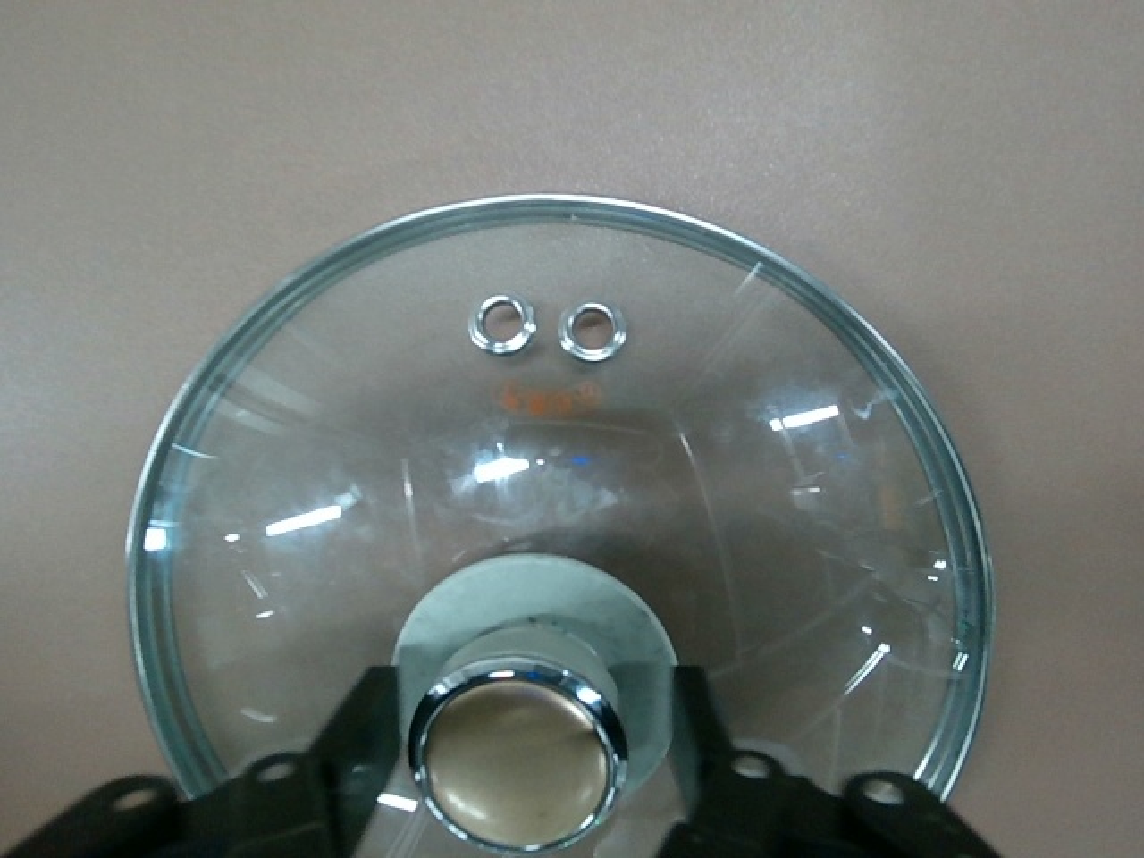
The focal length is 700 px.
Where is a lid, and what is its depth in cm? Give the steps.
Pixel: (605, 385)
Edges: (138, 494), (971, 494)
Apparent size = 971 − 138 = 833 px
Actual size ≈ 22.4 cm
Distance from the camera = focal length × actual size / apparent size = 700 × 22.4 / 833 = 18.8 cm
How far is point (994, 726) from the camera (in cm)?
19.5
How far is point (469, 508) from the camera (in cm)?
19.0
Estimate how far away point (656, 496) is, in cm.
18.7
